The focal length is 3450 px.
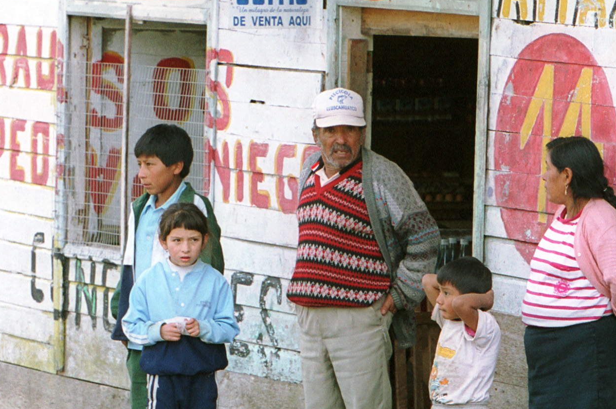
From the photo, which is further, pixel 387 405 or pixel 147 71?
pixel 147 71

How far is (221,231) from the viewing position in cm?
1648

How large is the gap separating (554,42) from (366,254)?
3.88ft

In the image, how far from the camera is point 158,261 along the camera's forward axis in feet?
44.2

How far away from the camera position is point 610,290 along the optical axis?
12.7 meters

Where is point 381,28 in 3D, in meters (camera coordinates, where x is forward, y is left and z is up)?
(15.33, -0.33, 0.78)

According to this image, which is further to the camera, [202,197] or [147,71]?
[147,71]

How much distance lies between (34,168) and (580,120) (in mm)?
5658

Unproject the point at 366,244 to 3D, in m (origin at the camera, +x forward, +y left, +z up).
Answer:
(14.00, -0.24, -0.16)

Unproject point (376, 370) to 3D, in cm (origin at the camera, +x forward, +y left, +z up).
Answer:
(1413, -28, -68)

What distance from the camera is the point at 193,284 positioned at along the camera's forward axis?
43.8 ft

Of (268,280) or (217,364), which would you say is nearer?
(217,364)

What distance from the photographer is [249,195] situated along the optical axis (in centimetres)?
1620

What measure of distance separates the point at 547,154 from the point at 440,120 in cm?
458

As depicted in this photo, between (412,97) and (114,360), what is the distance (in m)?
2.04

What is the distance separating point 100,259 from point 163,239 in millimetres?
4375

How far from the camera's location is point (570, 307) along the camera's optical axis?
12919 mm

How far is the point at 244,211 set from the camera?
53.3ft

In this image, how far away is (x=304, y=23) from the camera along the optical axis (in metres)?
15.6

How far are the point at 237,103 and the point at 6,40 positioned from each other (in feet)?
9.72

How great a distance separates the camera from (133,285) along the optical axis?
1408 cm
